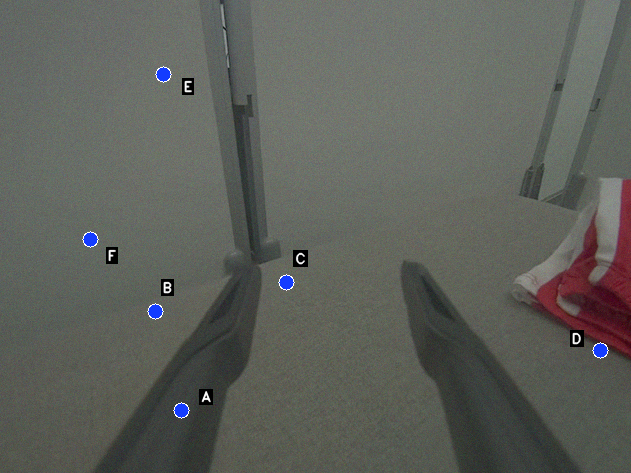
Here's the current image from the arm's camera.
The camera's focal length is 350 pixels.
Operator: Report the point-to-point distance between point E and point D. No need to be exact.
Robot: Roughly 57 cm.
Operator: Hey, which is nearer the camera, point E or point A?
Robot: It looks like point A is nearer.
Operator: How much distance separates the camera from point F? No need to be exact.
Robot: 52 cm from the camera.
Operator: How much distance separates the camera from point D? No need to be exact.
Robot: The depth is 24 cm.
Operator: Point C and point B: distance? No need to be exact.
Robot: It's about 12 cm.
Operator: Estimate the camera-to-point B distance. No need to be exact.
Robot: 32 cm or so.
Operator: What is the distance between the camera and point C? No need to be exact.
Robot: Somewhere near 35 cm.
